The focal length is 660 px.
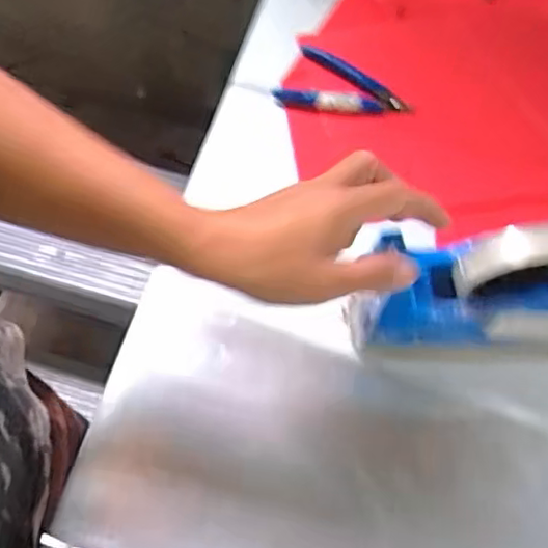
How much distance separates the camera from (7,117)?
1.034 feet

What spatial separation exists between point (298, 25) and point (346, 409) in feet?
1.201

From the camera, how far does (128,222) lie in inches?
13.22

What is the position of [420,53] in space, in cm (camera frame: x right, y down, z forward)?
(13.4, -20.4, 59.7)

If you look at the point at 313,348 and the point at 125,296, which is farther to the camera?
the point at 125,296

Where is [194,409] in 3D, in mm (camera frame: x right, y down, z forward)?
(-54, 88, 449)

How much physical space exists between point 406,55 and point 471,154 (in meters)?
0.113

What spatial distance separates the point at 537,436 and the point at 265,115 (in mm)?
333

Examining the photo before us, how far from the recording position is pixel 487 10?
2.074 ft

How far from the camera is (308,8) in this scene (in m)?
0.629

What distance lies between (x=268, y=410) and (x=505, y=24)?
0.438 m

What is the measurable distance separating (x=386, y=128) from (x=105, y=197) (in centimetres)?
31.6

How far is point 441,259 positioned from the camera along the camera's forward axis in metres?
0.450

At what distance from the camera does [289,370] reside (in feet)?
1.530

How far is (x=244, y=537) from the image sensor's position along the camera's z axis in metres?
0.420

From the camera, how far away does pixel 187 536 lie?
415 mm

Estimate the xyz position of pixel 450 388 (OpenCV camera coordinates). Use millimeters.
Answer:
(119, 76, 464)

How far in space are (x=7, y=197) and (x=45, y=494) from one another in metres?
0.255

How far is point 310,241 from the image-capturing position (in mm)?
338
